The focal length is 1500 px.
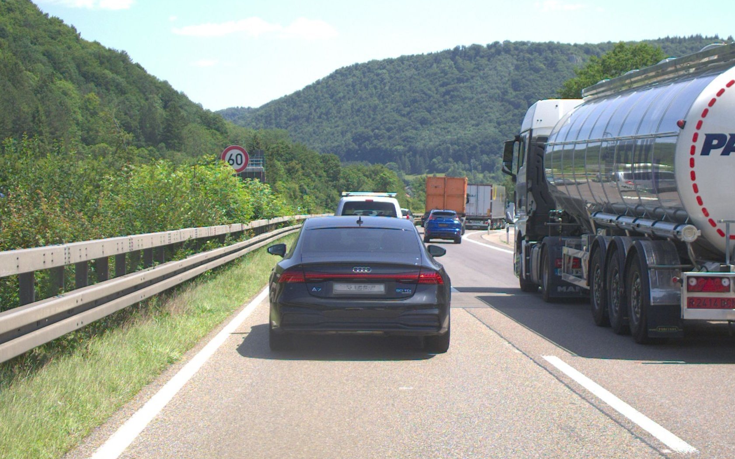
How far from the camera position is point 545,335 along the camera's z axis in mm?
17796

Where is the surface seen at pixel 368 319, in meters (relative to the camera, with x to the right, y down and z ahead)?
(0.01, 0.85, 14.33)

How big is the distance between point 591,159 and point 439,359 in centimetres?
813

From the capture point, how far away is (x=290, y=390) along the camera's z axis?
1223cm

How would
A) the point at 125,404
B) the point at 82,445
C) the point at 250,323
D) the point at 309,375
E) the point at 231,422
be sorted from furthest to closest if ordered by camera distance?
the point at 250,323, the point at 309,375, the point at 125,404, the point at 231,422, the point at 82,445

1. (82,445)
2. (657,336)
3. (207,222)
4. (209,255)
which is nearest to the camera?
(82,445)

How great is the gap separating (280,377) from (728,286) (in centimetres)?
439

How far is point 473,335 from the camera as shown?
17636 millimetres

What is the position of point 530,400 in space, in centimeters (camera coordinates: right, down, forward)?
(128, 134, 1181)

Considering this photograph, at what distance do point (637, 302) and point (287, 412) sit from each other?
25.6 ft

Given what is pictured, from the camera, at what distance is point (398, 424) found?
10.4m

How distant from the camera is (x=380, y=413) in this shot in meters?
11.0

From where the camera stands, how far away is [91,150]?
21852 millimetres

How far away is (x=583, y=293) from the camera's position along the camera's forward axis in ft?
77.9

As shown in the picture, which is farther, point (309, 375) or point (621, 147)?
point (621, 147)

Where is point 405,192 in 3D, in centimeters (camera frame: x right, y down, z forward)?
(83, -81, 3266)

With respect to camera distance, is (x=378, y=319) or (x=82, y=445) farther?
(x=378, y=319)

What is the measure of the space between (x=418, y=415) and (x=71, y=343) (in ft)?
12.7

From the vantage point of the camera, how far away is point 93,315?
511 inches

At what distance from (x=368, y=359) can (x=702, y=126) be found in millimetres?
4053

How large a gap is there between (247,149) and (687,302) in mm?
24654

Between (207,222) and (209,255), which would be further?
(207,222)

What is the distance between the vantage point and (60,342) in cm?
1159
